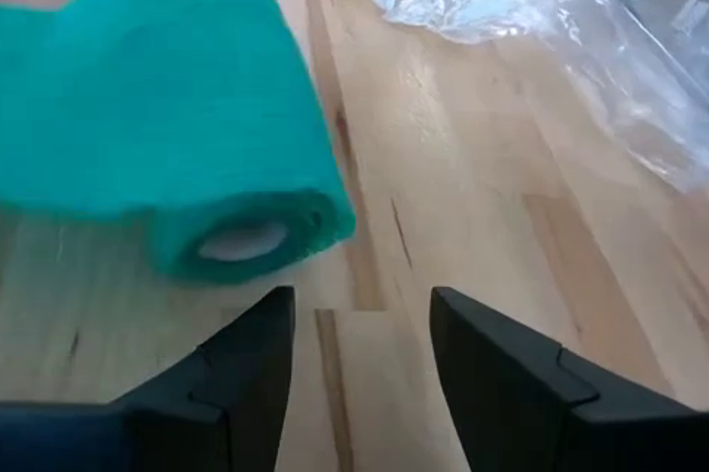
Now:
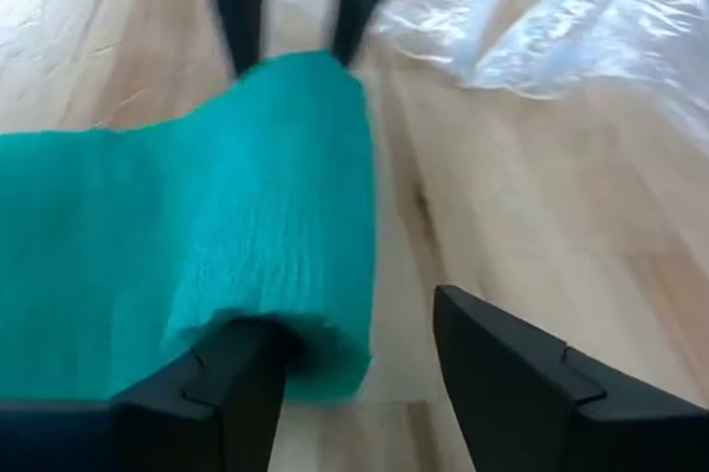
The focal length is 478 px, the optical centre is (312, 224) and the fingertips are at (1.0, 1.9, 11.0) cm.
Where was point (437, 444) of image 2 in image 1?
[341, 353]
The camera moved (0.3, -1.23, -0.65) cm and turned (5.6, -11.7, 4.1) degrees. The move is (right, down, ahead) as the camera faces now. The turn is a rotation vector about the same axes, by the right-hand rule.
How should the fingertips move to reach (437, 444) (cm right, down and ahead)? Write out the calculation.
Match in image 1: (341, 353)
Lens distortion: small
Without the rotation = (341, 353) rotated by (-5.6, 11.7, -4.1) degrees = (456, 404)
Parallax in y = 404 - 444 = -40 px
Pixels from centre = 404 - 224 = 180 px
Depth = (focal length · move down - pixels from centre · move ahead) / parallax = (478 · (-1.23) - 180 · (-0.65)) / (-40) = (-587.94 - (-117)) / (-40) = -470.94 / (-40) = 11.8 cm
Right of the camera = (x - centre x) · depth / focal length = (437 - 312) · 11.8 / 478 = 3.1 cm
Down from the camera = (y - centre y) · depth / focal length = (444 - 224) · 11.8 / 478 = 5.4 cm
Offset = (right, down, depth) - fingertips = (3.1, 5.4, 11.8) - (1.0, 1.9, 11.0) = (2.1, 3.5, 0.8) cm
Would the fingertips close on that exact spot? no
